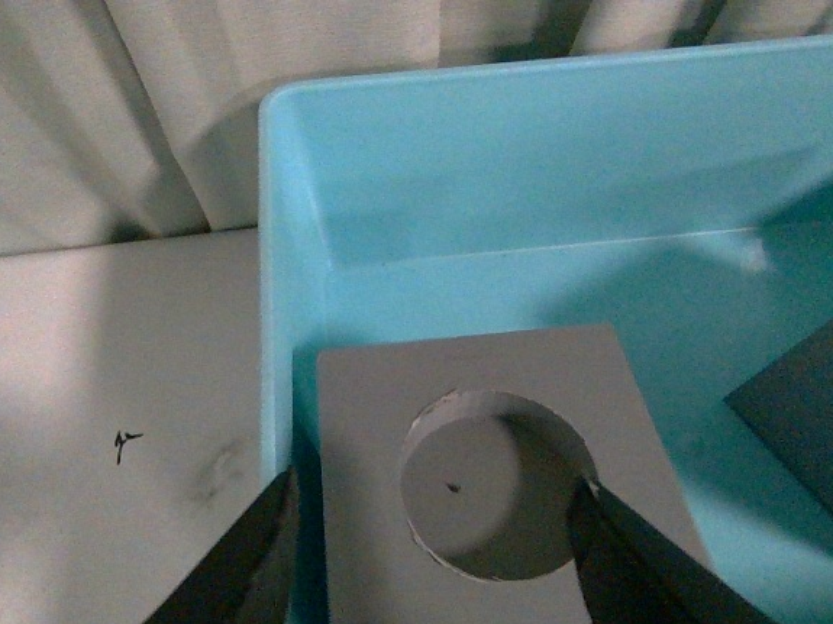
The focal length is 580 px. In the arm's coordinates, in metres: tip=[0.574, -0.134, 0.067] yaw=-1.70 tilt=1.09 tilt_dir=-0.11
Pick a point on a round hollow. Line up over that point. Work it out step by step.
Round hollow: at (493, 469)
Where the gripper would land: (405, 558)
Gap right in the image ≈ 0.027 m
Gap up in the image ≈ 0.026 m
Image right, in the arm's axes = (cos(yaw), sin(yaw)) = (cos(-1.70), sin(-1.70)) = (-0.129, -0.992)
Image up, in the arm's axes = (-sin(yaw), cos(yaw)) = (0.992, -0.129)
Move = gap right · image right + gap up · image up = 0.027 · (-0.129, -0.992) + 0.026 · (0.992, -0.129) = (0.022, -0.030) m
Goal = tip + move = (0.574, -0.134) + (0.022, -0.030) = (0.596, -0.164) m
Length of the move = √(0.022² + (-0.030)²) = 0.037 m
Lined up to begin with (within 0.02 m)? 0.037 ≥ 0.02, so no
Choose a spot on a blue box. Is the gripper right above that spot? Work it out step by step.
Blue box: at (645, 194)
Where the gripper would land: (405, 558)
Gap right in the image ≈ 0.116 m
Gap up in the image ≈ 0.168 m
Image right, in the arm's axes = (cos(yaw), sin(yaw)) = (cos(-1.70), sin(-1.70)) = (-0.129, -0.992)
Image up, in the arm's axes = (-sin(yaw), cos(yaw)) = (0.992, -0.129)
Move = gap right · image right + gap up · image up = 0.116 · (-0.129, -0.992) + 0.168 · (0.992, -0.129) = (0.152, -0.137) m
Goal = tip + move = (0.574, -0.134) + (0.152, -0.137) = (0.726, -0.271) m
Length of the move = √(0.152² + (-0.137)²) = 0.205 m
Lined up (within 0.02 m)? 0.205 ≥ 0.02, so no
